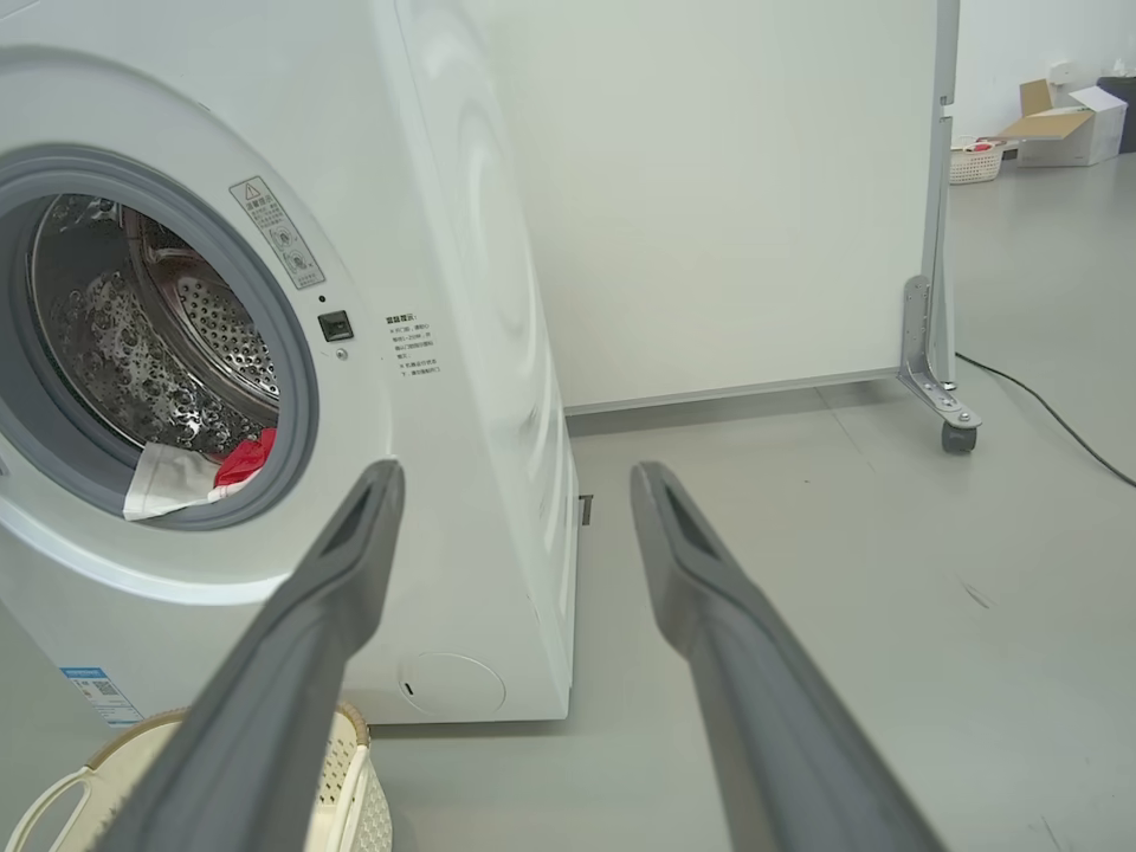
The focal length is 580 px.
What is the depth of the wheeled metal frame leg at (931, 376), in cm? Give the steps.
Actual span ≈ 25.2 cm
Edges: (904, 301), (959, 452)
Span in pixels = √((959 − 904)² + (452 − 301)²) = 161 px
Distance from the camera = focal length × actual span / span in pixels = 580 × 25.2 / 161 = 90.8 cm
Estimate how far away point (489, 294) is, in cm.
50.4
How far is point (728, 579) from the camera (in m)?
0.09
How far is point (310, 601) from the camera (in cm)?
7.8
